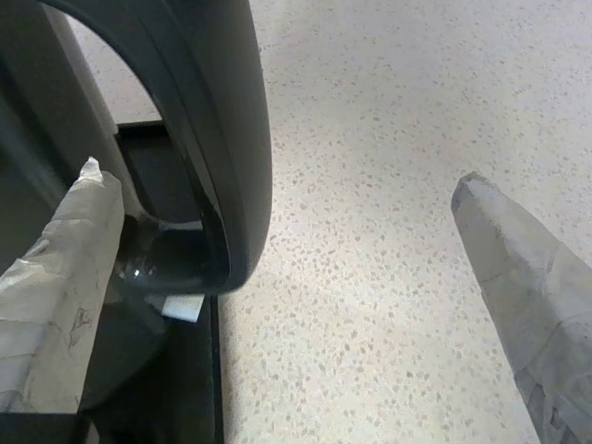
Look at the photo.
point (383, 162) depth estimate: 31.8 cm
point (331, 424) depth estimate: 23.1 cm
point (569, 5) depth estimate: 41.9 cm
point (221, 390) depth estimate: 23.7 cm
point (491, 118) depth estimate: 34.4 cm
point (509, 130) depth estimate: 33.9 cm
